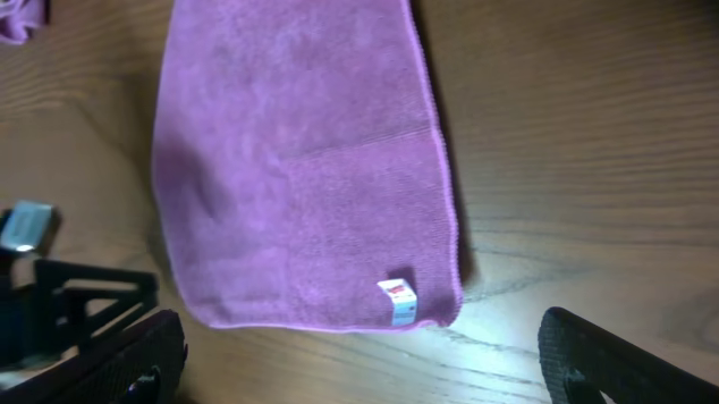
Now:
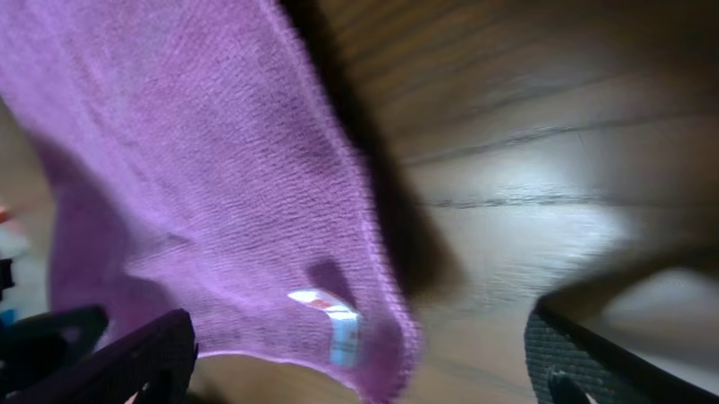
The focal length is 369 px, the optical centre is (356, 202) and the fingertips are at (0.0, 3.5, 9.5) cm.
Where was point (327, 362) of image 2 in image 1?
[388, 325]
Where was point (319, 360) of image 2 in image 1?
[379, 326]
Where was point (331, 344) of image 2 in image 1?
[393, 315]
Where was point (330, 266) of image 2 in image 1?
[411, 267]
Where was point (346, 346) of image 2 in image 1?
[406, 314]
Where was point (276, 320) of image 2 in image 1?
[340, 306]
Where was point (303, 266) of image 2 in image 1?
[388, 268]
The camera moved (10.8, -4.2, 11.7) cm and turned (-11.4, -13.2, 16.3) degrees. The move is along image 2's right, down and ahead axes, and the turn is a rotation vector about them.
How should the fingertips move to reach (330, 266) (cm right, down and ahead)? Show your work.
Same point in image 1: (411, 267)
Lens distortion: small
Without the rotation = (411, 267) rotated by (11.4, 13.2, -16.3) degrees = (507, 164)
Disparity in x = 507 - 330 = 177 px
Pixels from centre = 507 - 356 = 151 px
Depth = (focal length * move right - pixels from centre * move ahead) / disparity = (369 * 10.8 - 151 * 11.7) / 177 = (3985.2 - 1766.7) / 177 = 2218.5 / 177 = 12.5 cm
Right of the camera = (x - centre x) * depth / focal length = (330 - 356) * 12.5 / 369 = -0.9 cm
Down from the camera = (y - centre y) * depth / focal length = (266 - 202) * 12.5 / 369 = 2.2 cm
Offset = (right, down, depth) - fingertips = (-0.9, 2.2, 12.5) - (0.0, 3.5, 9.5) = (-0.9, -1.3, 3.0) cm
Between the fingers? no
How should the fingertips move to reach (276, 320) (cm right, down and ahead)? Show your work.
Same point in image 1: (340, 306)
Lens distortion: small
Without the rotation = (340, 306) rotated by (11.4, 13.2, -16.3) degrees = (443, 220)
Disparity in x = 443 - 276 = 167 px
Pixels from centre = 443 - 356 = 87 px
Depth = (focal length * move right - pixels from centre * move ahead) / disparity = (369 * 10.8 - 87 * 11.7) / 167 = (3985.2 - 1017.9) / 167 = 2967.3 / 167 = 17.8 cm
Right of the camera = (x - centre x) * depth / focal length = (276 - 356) * 17.8 / 369 = -3.9 cm
Down from the camera = (y - centre y) * depth / focal length = (320 - 202) * 17.8 / 369 = 5.7 cm
Offset = (right, down, depth) - fingertips = (-3.9, 5.7, 17.8) - (0.0, 3.5, 9.5) = (-3.9, 2.2, 8.3) cm
Between the fingers? no
